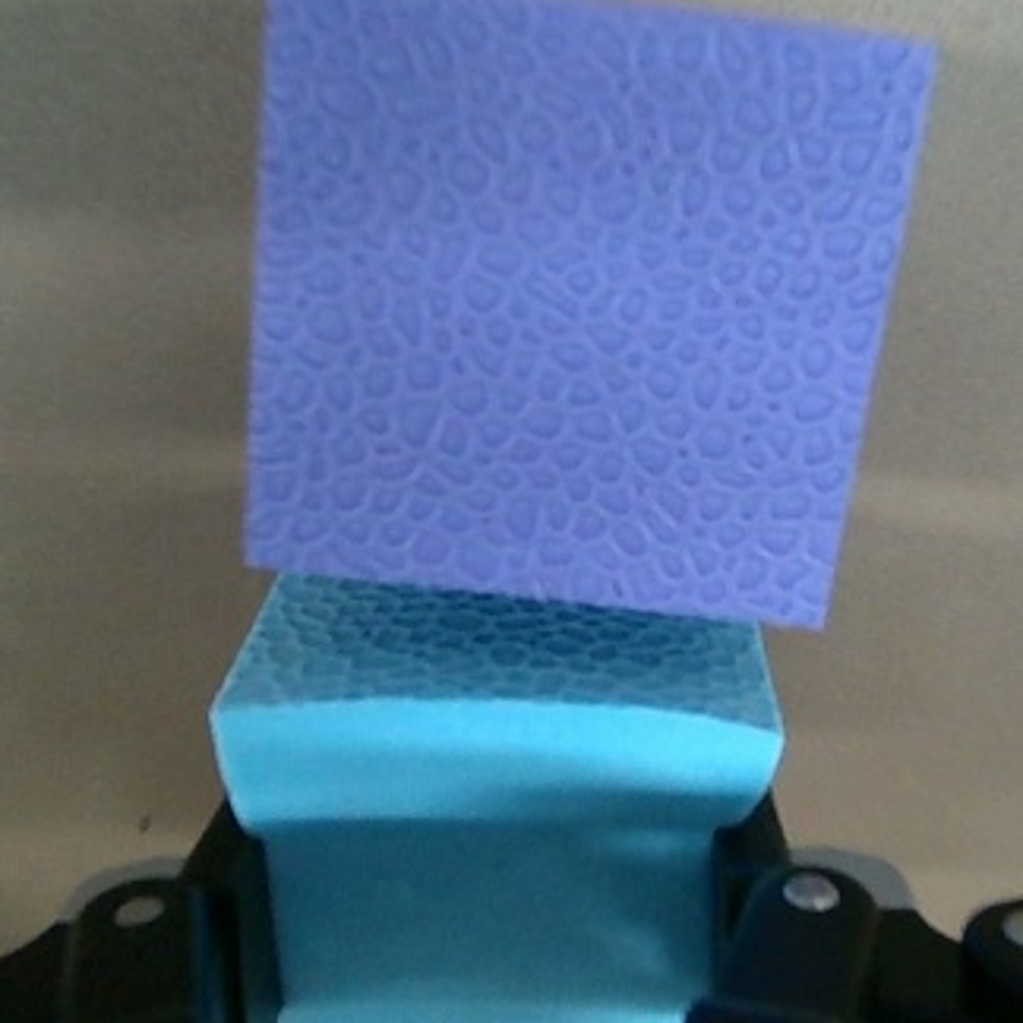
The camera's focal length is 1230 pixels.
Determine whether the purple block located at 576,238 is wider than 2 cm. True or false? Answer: true
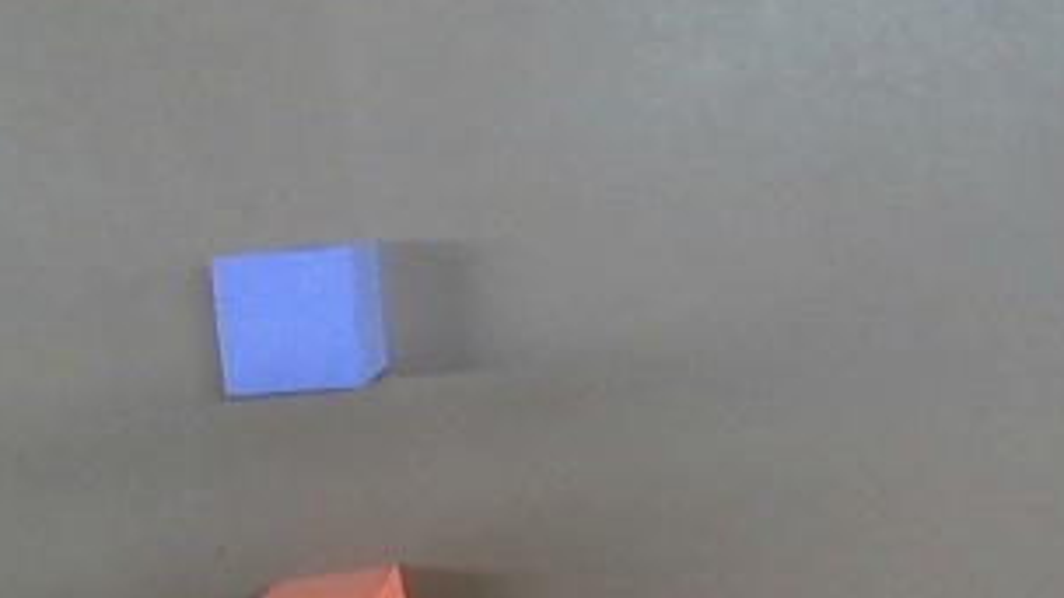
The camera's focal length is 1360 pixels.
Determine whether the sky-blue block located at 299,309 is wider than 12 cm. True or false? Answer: false
